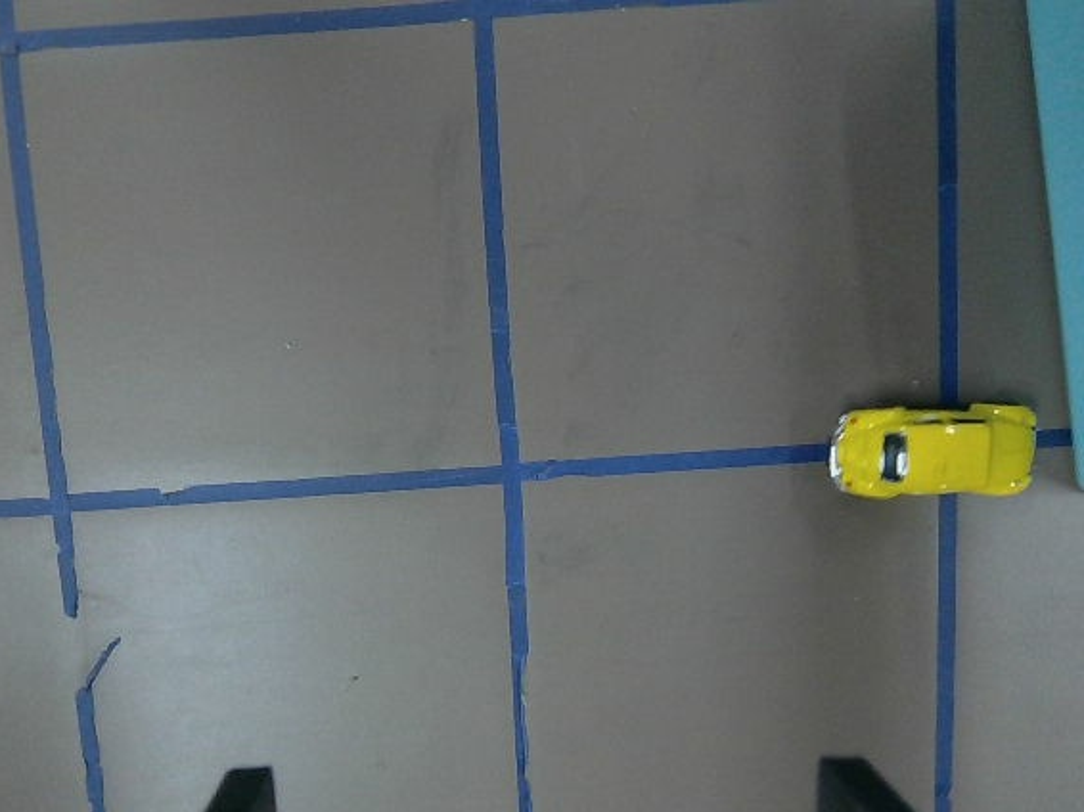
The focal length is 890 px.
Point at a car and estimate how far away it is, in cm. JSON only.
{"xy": [885, 451], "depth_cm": 44.7}
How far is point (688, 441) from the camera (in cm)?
48.0
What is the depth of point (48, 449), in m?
0.480
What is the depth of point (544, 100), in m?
0.455
